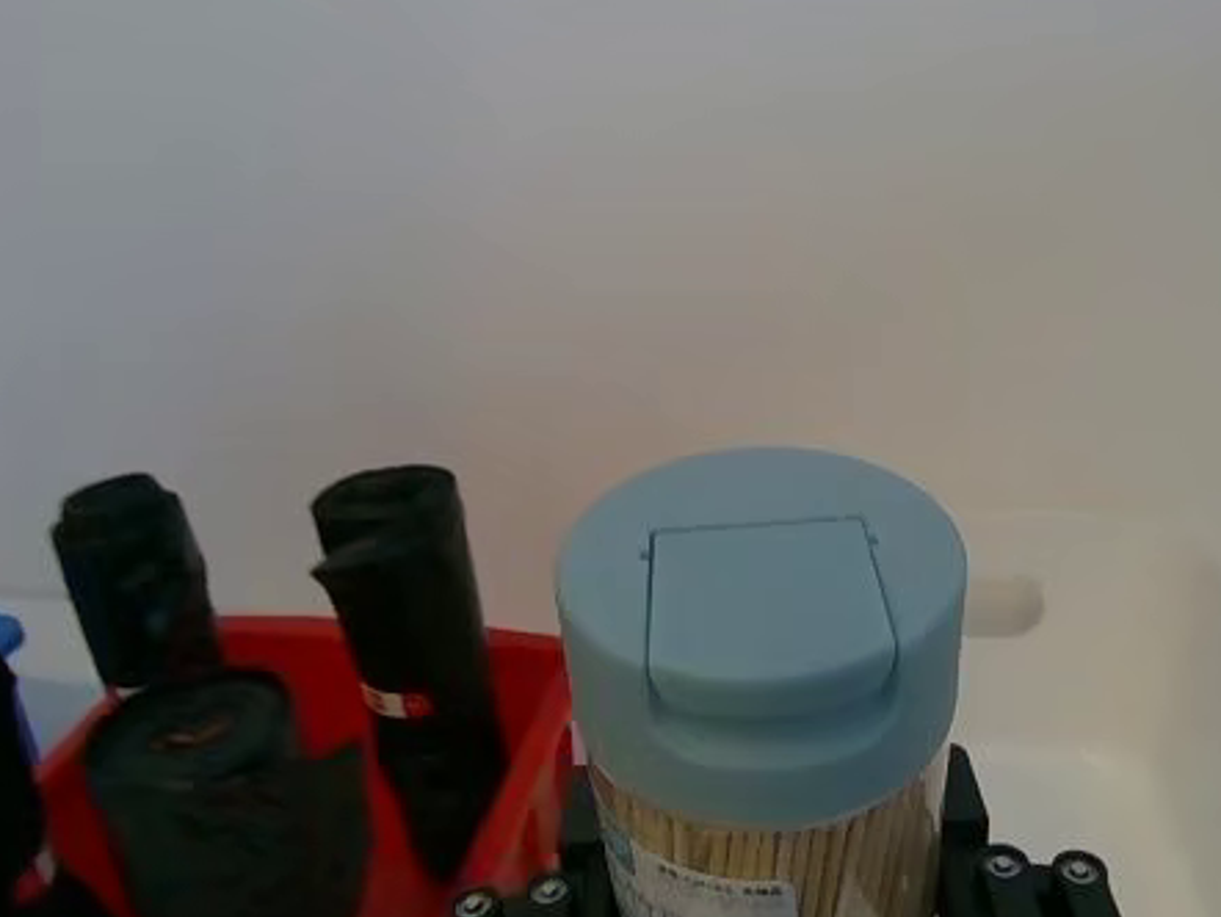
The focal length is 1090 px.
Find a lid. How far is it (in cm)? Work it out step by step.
Pixel: (763, 595)
Edge pixels: (564, 638), (959, 638)
Size in the image = 959 - 564 = 395 px
True size ≈ 4.1 cm
Distance = focal length · true size / size in the image = 1090 · 4.1 / 395 = 11.3 cm
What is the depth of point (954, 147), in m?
0.42
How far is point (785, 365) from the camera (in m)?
0.47
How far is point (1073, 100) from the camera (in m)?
0.40
